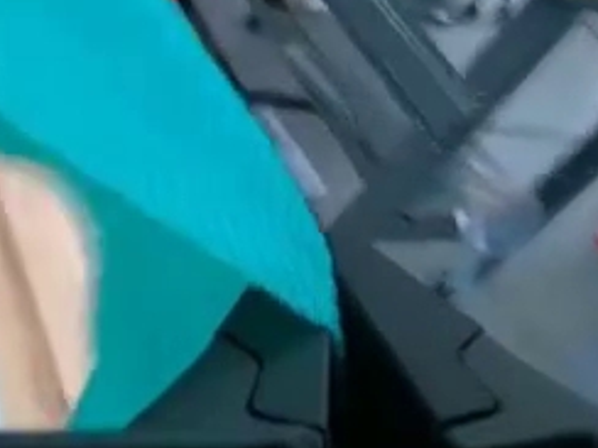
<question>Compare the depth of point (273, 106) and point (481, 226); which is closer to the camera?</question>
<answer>point (481, 226)</answer>
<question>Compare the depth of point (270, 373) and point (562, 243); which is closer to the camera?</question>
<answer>point (270, 373)</answer>
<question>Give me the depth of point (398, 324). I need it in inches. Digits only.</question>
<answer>3.1</answer>
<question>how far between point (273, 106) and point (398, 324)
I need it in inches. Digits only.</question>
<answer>92.7</answer>
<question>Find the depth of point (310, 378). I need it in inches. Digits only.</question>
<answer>2.7</answer>
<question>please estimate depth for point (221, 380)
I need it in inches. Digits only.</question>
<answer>2.6</answer>
